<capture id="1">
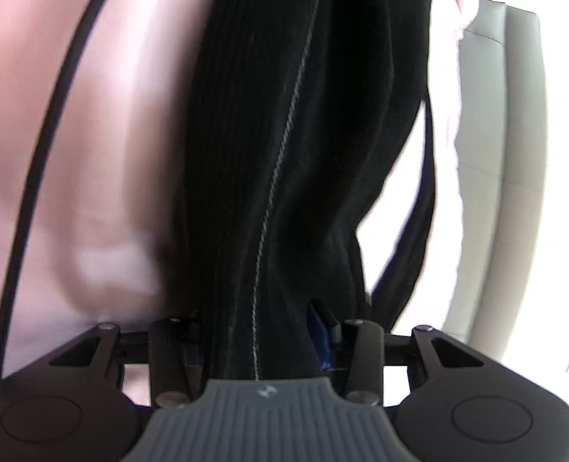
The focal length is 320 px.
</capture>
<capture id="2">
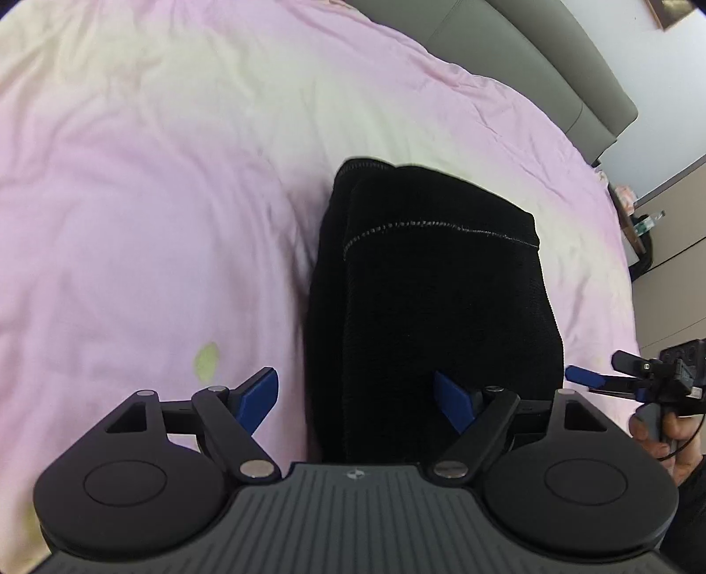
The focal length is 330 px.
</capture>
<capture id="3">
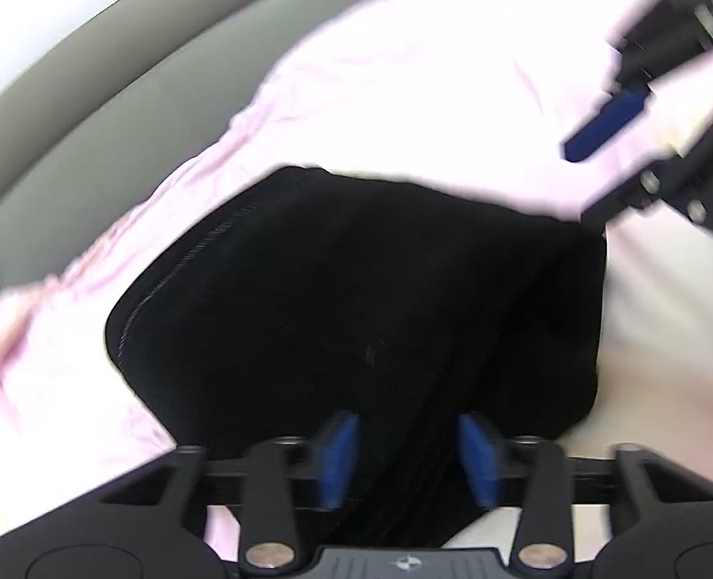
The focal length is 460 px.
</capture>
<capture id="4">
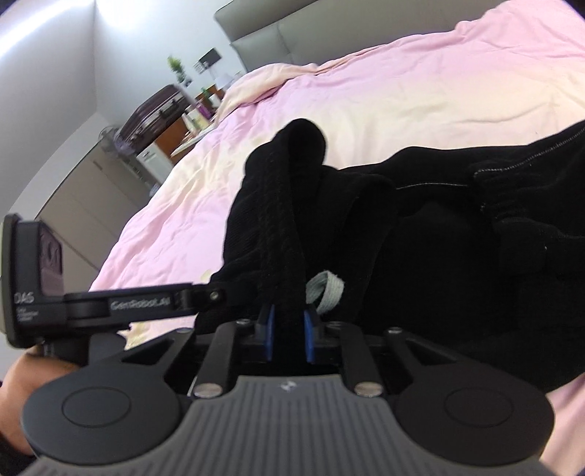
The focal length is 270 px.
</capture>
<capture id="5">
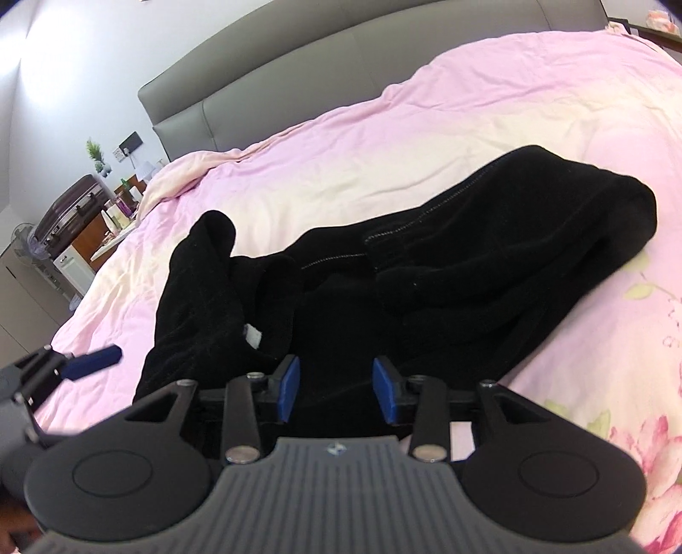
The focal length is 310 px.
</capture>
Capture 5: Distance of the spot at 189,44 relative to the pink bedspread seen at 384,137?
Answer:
1122 mm
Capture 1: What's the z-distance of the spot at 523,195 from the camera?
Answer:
983 mm
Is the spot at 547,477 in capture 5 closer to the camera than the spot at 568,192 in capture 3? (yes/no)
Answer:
yes
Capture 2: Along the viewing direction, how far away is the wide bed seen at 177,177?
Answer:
185 mm
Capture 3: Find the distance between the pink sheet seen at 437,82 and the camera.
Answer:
693 mm
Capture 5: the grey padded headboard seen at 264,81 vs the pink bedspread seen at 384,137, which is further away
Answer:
the grey padded headboard
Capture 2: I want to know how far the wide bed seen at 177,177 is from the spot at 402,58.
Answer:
597 mm
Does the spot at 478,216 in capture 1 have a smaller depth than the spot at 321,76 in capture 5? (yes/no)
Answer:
no
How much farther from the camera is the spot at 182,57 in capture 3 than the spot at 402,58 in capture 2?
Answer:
503 mm
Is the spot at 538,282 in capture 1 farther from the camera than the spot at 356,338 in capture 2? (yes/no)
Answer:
yes
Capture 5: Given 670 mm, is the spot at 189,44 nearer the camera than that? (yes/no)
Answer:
no
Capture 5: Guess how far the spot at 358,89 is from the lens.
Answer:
836 mm
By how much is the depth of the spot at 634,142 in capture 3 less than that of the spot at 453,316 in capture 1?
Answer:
680 mm
